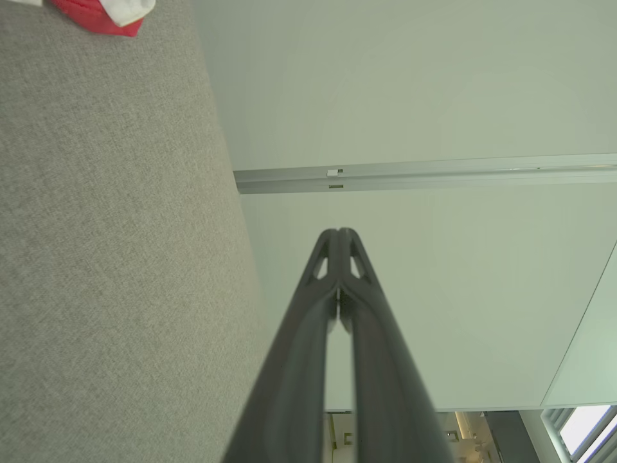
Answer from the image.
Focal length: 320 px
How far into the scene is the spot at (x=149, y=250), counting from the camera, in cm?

It's about 22.4 centimetres away.

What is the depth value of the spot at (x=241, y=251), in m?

Looks like 0.405 metres.

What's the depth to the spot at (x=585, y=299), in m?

Roughly 0.824 metres.

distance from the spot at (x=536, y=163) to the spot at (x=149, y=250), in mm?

Estimated: 722 millimetres.

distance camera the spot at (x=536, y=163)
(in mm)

That's 618 millimetres.

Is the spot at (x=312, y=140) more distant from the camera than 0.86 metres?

No.

